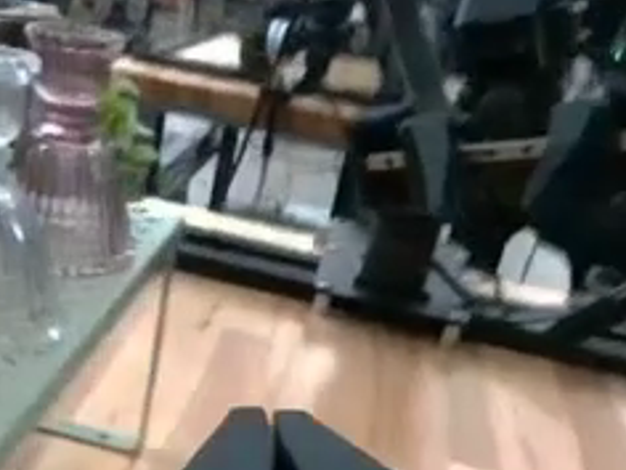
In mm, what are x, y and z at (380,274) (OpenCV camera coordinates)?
(54, 35, 736)

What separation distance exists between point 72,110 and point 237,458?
0.899 ft

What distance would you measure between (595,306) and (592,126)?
294mm

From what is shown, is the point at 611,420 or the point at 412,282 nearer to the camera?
the point at 611,420

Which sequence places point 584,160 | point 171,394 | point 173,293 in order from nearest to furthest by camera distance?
point 584,160 → point 171,394 → point 173,293

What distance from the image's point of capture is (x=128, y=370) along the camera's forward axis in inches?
22.24

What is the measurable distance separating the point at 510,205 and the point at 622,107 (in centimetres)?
8.8

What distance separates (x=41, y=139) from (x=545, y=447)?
0.407 m

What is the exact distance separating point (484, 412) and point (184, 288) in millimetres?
262

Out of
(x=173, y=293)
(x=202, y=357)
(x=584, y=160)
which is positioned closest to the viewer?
(x=584, y=160)

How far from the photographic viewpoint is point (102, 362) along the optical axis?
0.565 metres

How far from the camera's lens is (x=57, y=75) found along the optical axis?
0.329 m

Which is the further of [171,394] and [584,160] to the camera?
[171,394]

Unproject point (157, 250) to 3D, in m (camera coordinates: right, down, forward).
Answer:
(-0.073, 0.008, 0.398)

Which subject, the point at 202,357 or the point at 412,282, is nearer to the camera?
the point at 202,357

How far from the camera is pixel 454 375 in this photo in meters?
0.668

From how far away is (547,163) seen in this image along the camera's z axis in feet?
1.551

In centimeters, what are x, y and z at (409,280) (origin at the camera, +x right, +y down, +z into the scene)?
(7.8, 3.9, 73.9)

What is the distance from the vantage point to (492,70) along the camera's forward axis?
1.741 ft

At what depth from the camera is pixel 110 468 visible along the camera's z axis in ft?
1.493

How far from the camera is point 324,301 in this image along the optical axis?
2.398 ft

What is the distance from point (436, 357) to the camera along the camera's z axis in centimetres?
69.4

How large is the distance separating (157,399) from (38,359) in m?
0.267
